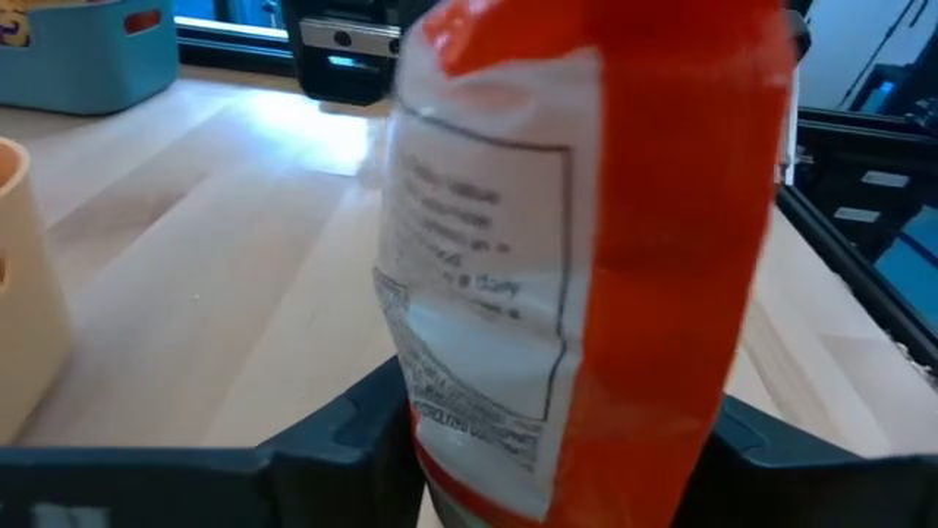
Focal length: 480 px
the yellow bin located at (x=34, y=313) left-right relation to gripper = Left.
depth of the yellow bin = 15 cm.
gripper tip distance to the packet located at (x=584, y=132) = 7 cm.
